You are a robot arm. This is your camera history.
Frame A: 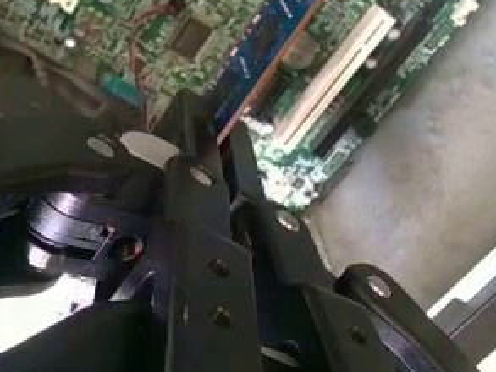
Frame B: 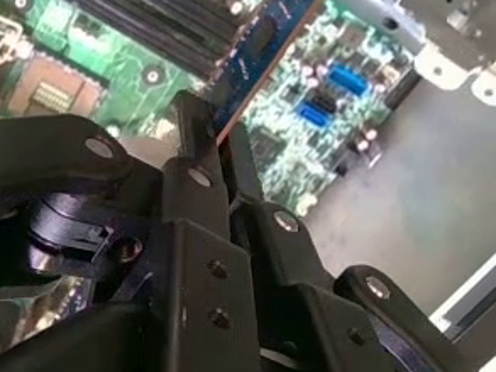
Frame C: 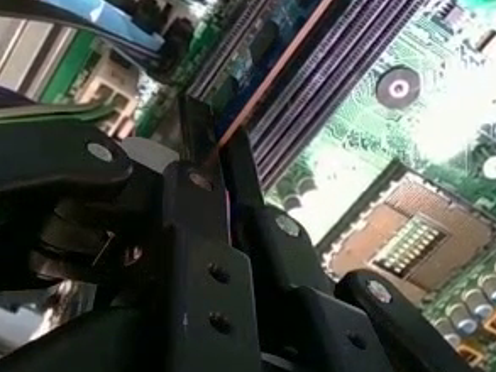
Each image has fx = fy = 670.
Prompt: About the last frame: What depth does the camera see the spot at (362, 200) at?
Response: Looks like 8.0 in.

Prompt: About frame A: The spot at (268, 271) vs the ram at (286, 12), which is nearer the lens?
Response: The spot at (268, 271).

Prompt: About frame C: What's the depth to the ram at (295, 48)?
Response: Its depth is about 6.7 in.

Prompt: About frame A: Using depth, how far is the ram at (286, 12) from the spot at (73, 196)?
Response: About 2.6 in apart.

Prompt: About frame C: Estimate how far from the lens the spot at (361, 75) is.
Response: Somewhere near 6.9 in.

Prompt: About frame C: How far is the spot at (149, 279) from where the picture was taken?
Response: It's roughly 3.8 in from the lens.

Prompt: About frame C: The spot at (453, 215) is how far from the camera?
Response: Looks like 8.1 in.

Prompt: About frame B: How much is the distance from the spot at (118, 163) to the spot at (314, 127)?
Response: Somewhere around 10.3 in.

